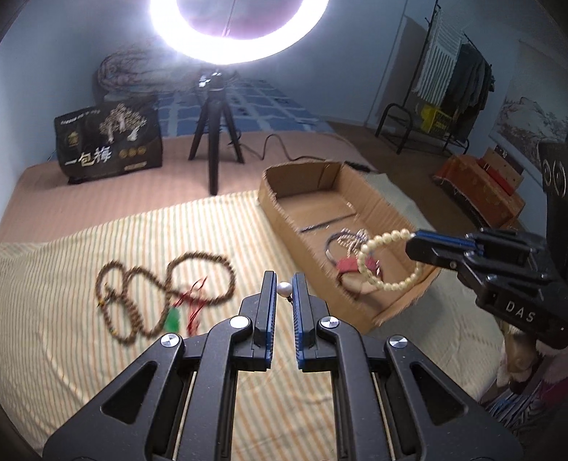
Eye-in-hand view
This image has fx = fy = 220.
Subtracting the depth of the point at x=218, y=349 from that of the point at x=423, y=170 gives 152cm.
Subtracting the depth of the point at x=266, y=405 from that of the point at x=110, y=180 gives 17cm.
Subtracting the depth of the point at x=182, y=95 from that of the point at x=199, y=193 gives -44cm.
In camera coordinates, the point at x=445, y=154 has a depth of 228cm.
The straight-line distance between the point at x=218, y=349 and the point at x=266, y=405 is 17cm.
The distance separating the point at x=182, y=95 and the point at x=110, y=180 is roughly 70cm.
